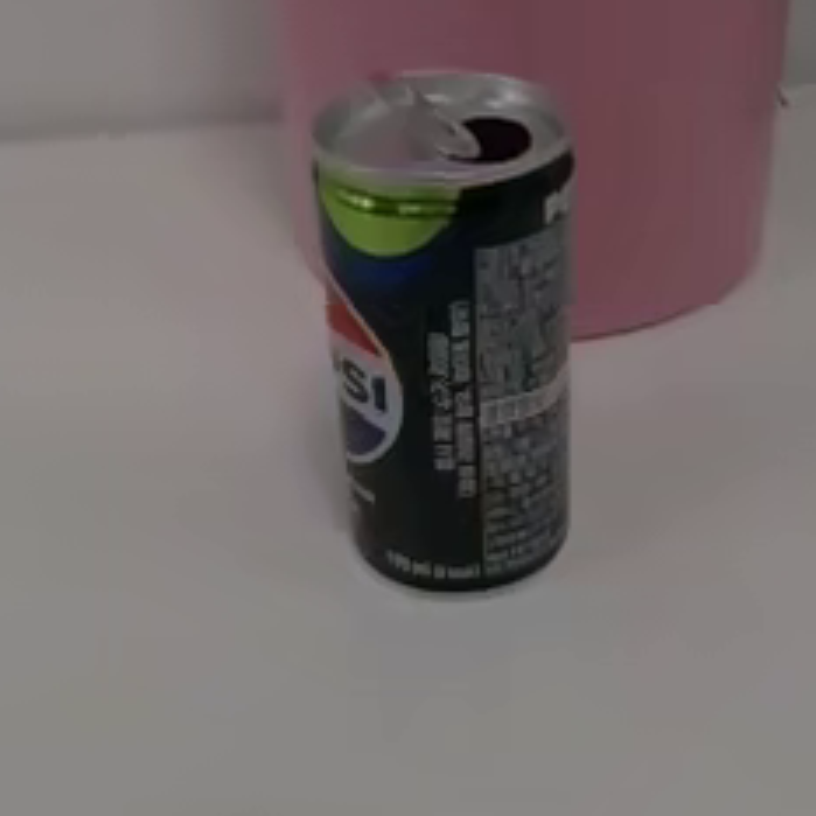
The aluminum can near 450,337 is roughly 4.9 centimetres across.
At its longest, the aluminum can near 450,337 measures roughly 11.2 centimetres.
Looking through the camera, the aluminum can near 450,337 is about 27.3 centimetres away.
